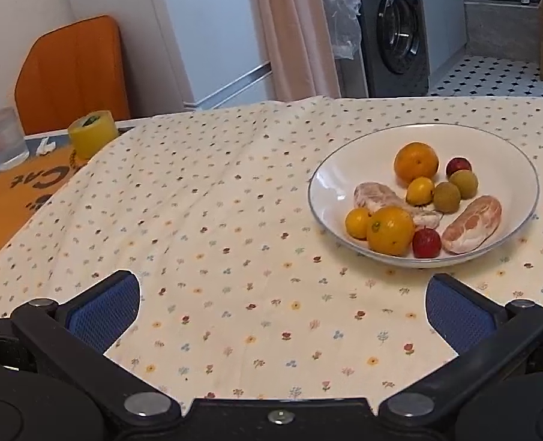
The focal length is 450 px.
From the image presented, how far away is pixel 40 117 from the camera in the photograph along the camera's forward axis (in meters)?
1.278

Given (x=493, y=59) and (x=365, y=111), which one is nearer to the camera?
(x=365, y=111)

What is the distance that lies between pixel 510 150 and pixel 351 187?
0.159 m

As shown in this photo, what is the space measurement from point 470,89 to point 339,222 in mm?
2151

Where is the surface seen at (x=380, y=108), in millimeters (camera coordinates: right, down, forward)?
(148, -150, 582)

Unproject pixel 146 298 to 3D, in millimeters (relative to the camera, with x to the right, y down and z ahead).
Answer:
(-110, 71, 384)

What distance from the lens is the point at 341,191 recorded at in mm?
419

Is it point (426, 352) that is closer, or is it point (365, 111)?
point (426, 352)

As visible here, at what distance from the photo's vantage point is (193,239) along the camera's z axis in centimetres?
44.0

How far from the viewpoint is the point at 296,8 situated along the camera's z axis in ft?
4.166

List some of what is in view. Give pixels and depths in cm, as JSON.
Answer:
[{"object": "white bowl", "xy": [517, 162], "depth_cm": 36.2}, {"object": "yellow tape roll", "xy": [91, 132], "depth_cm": 65.5}, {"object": "fruits", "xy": [418, 198], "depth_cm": 38.5}]

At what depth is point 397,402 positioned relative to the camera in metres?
0.059

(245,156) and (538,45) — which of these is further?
(538,45)

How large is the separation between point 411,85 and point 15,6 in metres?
1.753

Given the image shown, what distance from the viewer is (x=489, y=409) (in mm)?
54

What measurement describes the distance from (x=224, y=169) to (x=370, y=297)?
10.63 inches

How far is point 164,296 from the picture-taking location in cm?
38.2

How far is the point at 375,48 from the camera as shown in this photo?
1.720m
